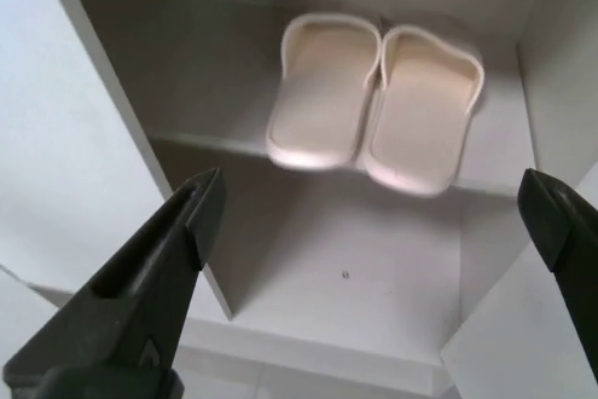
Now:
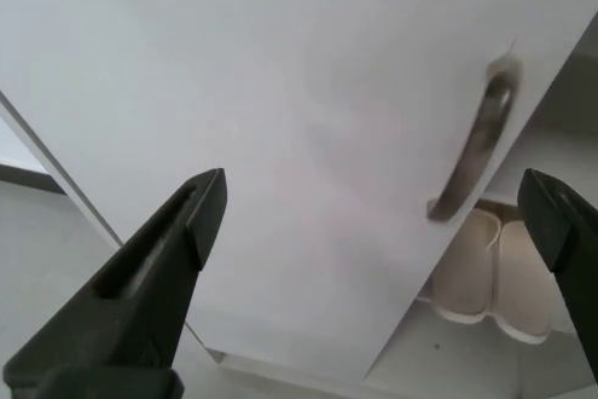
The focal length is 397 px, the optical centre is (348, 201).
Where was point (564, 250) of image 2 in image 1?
on the gripper
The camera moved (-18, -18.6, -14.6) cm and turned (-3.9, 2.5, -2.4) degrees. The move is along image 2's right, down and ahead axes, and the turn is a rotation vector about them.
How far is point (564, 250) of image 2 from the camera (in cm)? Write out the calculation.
In image 1: it moves with the camera, so can't triangulate
Estimated depth: about 10.1 cm
